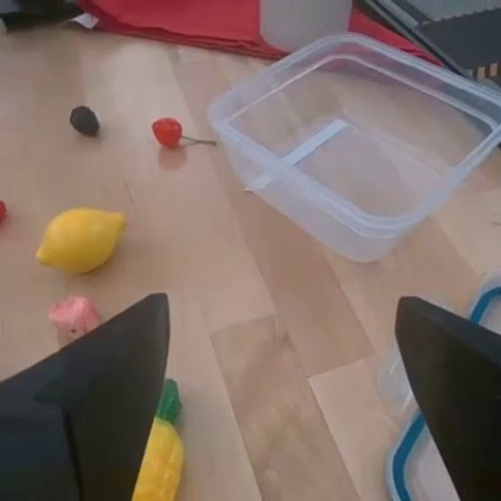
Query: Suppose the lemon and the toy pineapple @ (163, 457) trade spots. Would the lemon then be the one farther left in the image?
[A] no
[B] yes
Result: [A] no
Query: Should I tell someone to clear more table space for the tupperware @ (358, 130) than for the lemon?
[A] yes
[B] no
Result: [A] yes
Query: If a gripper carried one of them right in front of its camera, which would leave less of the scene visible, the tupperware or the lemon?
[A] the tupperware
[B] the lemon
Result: [A] the tupperware
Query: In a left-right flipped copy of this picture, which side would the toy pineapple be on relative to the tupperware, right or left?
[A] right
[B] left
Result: [A] right
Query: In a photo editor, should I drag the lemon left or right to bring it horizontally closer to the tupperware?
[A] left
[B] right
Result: [B] right
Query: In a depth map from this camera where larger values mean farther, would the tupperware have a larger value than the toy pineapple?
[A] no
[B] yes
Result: [B] yes
